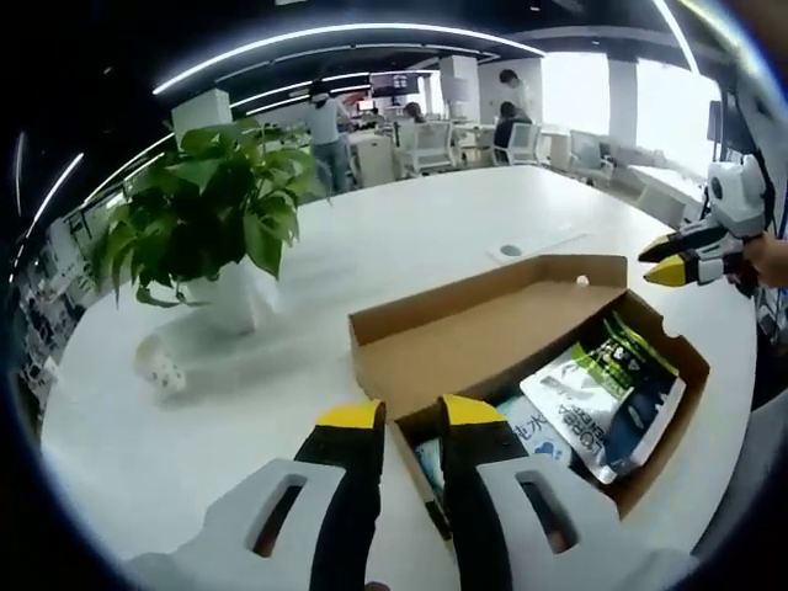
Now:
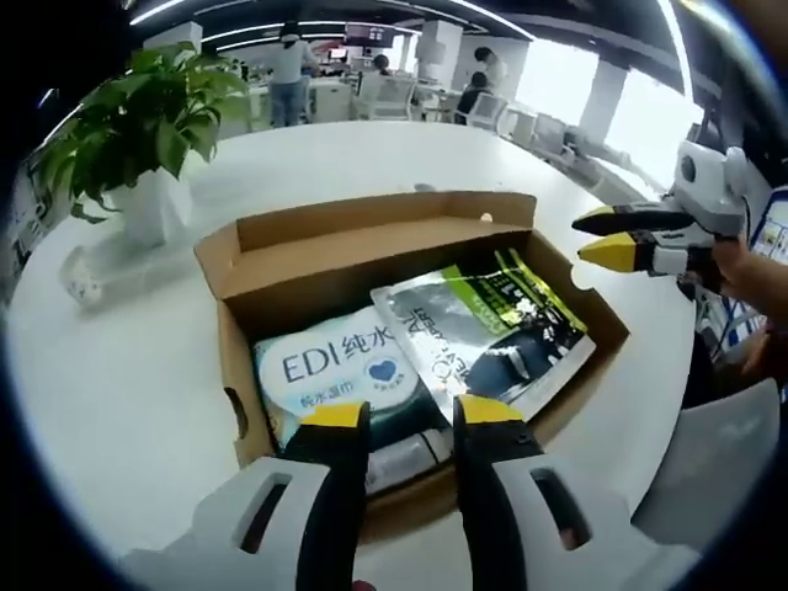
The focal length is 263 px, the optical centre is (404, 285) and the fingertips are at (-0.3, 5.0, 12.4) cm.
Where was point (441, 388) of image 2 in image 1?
[588, 454]
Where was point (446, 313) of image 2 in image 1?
[582, 390]
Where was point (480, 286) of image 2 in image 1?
[600, 357]
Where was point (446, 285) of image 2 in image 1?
[576, 364]
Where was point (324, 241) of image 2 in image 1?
[438, 328]
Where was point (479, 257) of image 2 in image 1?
[593, 328]
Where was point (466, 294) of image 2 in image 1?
[592, 369]
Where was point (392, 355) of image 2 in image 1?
[549, 436]
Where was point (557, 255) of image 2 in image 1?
[649, 310]
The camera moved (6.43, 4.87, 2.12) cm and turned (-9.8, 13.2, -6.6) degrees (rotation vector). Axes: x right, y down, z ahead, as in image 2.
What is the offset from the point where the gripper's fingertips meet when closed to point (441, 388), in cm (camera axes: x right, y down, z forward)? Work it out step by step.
In image 1: (588, 454)
Lens distortion: too large to triangulate
Depth ~ 14.9 cm
Right of the camera ~ 2.3 cm
Down from the camera ~ 6.3 cm
Offset = (right, down, depth) - fingertips = (2.3, 6.3, 14.9) - (-0.3, 5.0, 12.4) = (2.6, 1.3, 2.5) cm
Would closing now pinch that exact spot? no
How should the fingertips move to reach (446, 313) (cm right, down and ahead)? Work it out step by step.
In image 1: (582, 390)
Lens distortion: too large to triangulate
Depth ~ 18.9 cm
Right of the camera = (x - centre x) * depth / focal length = (446 - 404) * 18.9 / 263 = 3.0 cm
Down from the camera = (y - centre y) * depth / focal length = (313 - 285) * 18.9 / 263 = 2.0 cm
Offset = (right, down, depth) - fingertips = (3.0, 2.0, 18.9) - (-0.3, 5.0, 12.4) = (3.3, -3.0, 6.5) cm
Would closing now pinch that exact spot? no
